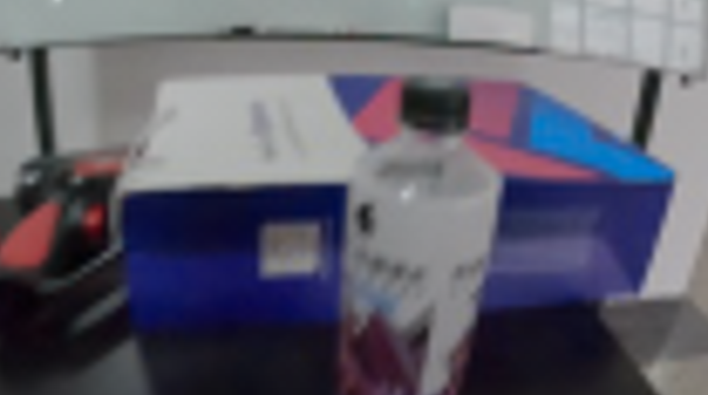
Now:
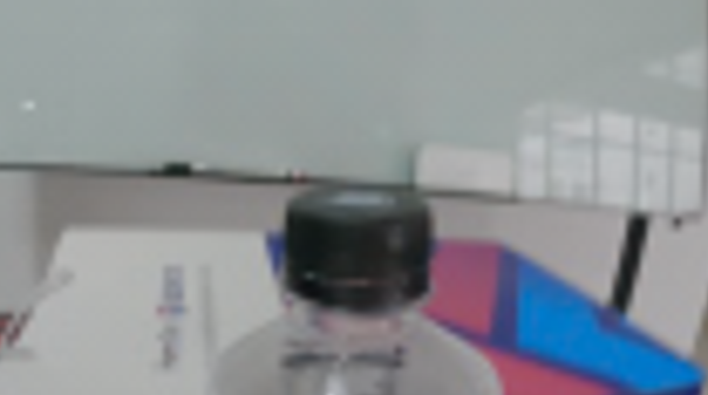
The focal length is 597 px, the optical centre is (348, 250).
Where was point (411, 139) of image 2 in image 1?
[441, 0]
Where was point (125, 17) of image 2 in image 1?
out of view
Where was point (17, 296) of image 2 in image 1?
hidden
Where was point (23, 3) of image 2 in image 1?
out of view
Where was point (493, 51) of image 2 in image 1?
out of view
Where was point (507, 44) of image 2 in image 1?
out of view
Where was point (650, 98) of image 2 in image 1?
out of view
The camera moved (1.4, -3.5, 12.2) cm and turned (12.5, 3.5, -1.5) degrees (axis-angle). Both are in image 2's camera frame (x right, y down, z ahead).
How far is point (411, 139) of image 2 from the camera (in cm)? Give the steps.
In image 1: (441, 0)
Lens distortion: too large to triangulate
Depth ~ 73.9 cm
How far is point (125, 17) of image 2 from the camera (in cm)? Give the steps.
In image 1: out of view, so can't triangulate
Depth ~ 64.5 cm
